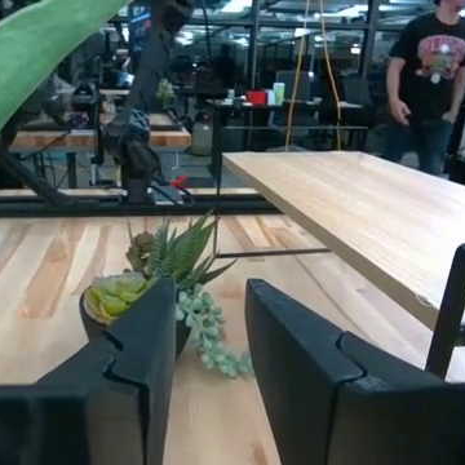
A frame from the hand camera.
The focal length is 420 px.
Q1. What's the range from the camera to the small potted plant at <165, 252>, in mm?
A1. Relative to the camera, the small potted plant at <165, 252> sits at a depth of 365 millimetres.

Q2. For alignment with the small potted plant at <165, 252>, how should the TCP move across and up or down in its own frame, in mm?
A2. To line the gripper up with the small potted plant at <165, 252> in its own frame, it should move 23 millimetres left and 91 millimetres down.

